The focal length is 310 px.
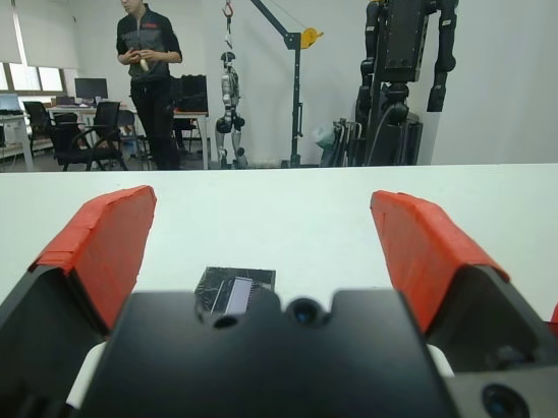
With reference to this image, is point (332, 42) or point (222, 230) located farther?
point (332, 42)

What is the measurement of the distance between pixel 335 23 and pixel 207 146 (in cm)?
169.2

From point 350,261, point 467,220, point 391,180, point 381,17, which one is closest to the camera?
point 350,261

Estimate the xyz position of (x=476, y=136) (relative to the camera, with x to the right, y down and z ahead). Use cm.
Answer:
(175.0, -64.0, 283.6)

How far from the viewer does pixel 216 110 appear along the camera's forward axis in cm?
302.0

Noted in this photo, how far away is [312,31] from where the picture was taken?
105.31 inches

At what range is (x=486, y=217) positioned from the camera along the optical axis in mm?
424

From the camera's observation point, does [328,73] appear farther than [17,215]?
Yes

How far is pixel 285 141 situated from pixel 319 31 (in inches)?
40.85

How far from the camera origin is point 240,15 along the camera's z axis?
2790 millimetres

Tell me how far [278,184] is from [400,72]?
1551 mm

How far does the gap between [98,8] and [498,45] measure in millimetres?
4188

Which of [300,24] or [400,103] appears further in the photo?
[300,24]

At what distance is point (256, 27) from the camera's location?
282.8cm

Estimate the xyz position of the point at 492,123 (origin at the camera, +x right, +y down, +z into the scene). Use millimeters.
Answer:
(1864, -745, 2794)

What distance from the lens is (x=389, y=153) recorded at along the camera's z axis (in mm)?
2255

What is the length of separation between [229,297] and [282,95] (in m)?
3.10

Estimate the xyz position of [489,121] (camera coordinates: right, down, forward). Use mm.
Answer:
(1832, -761, 2787)

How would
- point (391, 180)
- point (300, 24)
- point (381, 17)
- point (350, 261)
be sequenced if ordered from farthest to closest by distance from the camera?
point (300, 24) → point (381, 17) → point (391, 180) → point (350, 261)

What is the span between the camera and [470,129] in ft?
9.24

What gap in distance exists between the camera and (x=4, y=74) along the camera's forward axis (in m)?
3.23

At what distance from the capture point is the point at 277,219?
0.40 m

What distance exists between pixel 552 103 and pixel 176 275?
11.806 feet
